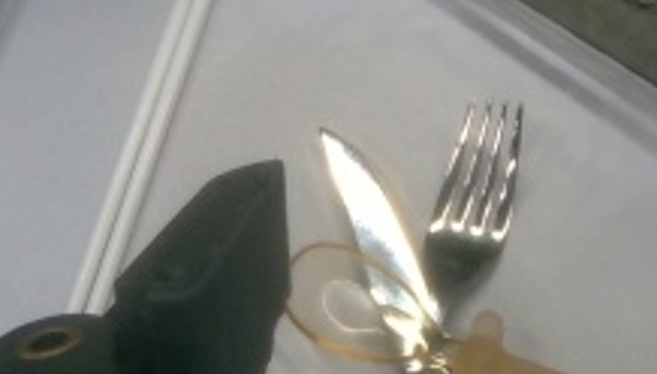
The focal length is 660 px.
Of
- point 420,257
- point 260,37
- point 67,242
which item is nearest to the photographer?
point 420,257

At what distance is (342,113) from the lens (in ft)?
0.80

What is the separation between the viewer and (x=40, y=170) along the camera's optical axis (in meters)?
0.25

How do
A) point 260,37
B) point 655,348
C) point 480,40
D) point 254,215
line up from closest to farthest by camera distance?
1. point 254,215
2. point 655,348
3. point 480,40
4. point 260,37

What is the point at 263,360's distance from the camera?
9.0cm

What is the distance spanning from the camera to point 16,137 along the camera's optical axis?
264 millimetres

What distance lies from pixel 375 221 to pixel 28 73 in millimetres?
165

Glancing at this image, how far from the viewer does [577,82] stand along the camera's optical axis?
0.759 ft

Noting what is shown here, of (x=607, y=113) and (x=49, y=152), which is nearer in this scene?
(x=607, y=113)

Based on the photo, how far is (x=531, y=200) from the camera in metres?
0.21

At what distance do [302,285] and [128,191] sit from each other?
0.244 feet

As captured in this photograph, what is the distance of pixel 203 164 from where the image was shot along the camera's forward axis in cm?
24.0

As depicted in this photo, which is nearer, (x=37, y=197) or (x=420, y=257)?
(x=420, y=257)

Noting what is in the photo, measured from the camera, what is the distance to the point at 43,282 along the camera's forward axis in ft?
0.73

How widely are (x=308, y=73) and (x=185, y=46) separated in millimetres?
56

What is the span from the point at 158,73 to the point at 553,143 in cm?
15.6

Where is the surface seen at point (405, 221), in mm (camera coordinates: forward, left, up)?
(211, -25, -11)

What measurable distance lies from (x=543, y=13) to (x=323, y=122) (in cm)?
9.8

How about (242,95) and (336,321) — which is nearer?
(336,321)

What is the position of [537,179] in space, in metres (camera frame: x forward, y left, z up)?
(0.211, -0.070, 0.002)

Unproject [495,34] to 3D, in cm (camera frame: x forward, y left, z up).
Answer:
(25.3, -6.7, 6.1)

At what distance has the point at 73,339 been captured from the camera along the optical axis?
6.9 centimetres

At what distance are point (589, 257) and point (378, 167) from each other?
0.08 metres
